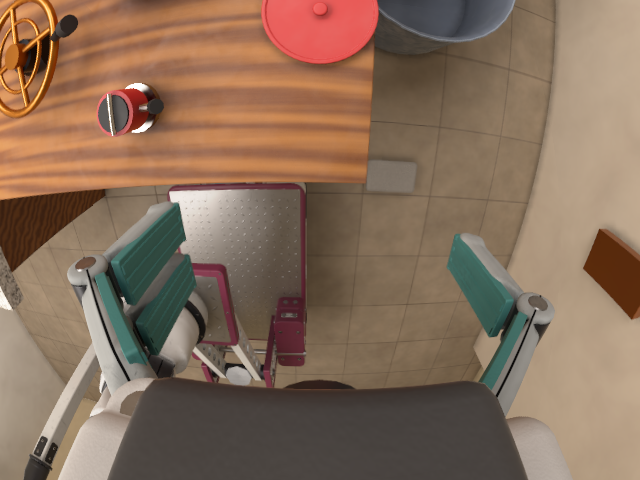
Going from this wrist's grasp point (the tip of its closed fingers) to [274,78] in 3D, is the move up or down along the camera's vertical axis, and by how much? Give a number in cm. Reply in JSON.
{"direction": "up", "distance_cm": 22.3}

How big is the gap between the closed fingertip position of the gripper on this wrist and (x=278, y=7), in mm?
363

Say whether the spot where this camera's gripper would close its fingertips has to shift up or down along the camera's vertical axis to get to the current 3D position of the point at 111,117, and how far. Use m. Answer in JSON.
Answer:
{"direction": "up", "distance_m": 0.162}

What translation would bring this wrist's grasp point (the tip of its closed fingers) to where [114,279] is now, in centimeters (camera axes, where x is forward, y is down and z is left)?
(-4.6, 1.0, 6.9)

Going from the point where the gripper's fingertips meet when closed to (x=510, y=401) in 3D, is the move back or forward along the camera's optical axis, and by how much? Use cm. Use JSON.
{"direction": "back", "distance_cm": 7.3}

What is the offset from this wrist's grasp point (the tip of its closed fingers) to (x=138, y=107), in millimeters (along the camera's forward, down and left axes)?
(197, -179, 240)

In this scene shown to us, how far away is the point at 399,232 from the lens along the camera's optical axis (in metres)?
1.423

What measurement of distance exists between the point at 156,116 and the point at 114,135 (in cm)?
7.3

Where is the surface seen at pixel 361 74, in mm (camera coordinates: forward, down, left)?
(372, -225, -56)

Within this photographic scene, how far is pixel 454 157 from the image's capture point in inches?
48.87

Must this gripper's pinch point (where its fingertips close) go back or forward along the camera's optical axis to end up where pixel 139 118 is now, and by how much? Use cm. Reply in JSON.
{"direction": "forward", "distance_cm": 20.8}

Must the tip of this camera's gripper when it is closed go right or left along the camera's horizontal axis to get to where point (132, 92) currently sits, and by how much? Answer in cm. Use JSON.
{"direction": "left", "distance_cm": 25.0}

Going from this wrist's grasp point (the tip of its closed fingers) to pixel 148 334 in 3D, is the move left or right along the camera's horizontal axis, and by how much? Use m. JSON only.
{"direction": "left", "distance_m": 0.062}

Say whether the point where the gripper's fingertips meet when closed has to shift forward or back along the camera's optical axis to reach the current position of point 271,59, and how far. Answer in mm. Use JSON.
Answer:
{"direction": "forward", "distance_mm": 227}

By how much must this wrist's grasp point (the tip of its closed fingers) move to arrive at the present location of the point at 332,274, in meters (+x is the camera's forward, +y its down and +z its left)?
(1.401, 0.170, -0.063)

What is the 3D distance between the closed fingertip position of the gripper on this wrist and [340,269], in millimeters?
1398

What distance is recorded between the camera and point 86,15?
0.953 ft

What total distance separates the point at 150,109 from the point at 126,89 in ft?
0.215

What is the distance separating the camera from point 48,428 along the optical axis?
0.326 m
